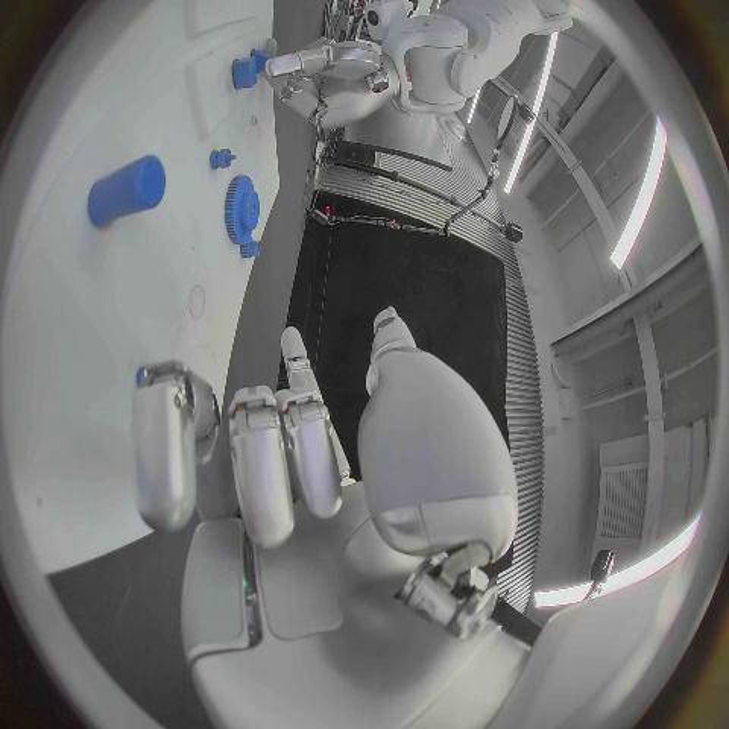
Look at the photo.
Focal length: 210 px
**Question:** in the picture how much farther away the surface at column 491, row 251 is than the surface at column 342, row 343
Report lengths in mm. Return JSON.
**Answer:** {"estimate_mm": 471}

**Question:** Please determine how far apart the surface at column 524, row 498 and the surface at column 342, row 343 are. Report lengths in mm. Return JSON.
**Answer:** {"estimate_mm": 1616}

**Question:** how far away is the surface at column 325, row 140 from the camera in this shot
Report lengths in mm. Return JSON.
**Answer:** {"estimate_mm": 661}

**Question:** Estimate the camera's range to the surface at column 524, row 498. Report lengths in mm. Return JSON.
**Answer:** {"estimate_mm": 1115}

**Question:** which of the surface at column 301, row 224 and the surface at column 193, row 340 does the camera see from farther away
Return JSON.
**Answer:** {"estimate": "surface at column 301, row 224"}

